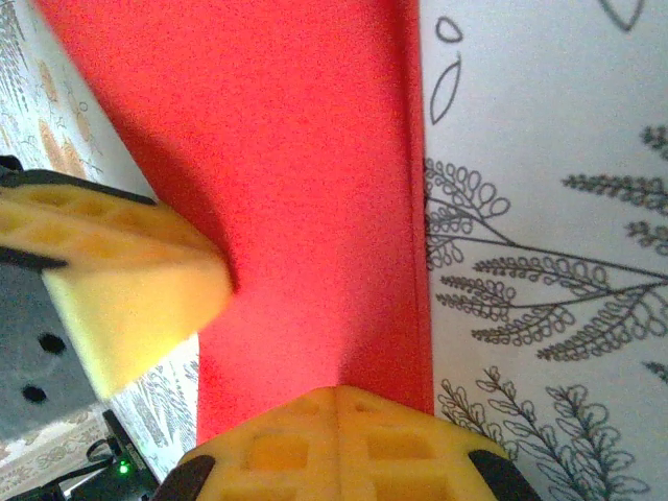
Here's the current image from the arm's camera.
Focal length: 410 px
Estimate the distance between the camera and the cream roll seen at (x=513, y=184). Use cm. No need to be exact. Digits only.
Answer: Can't see any cream roll
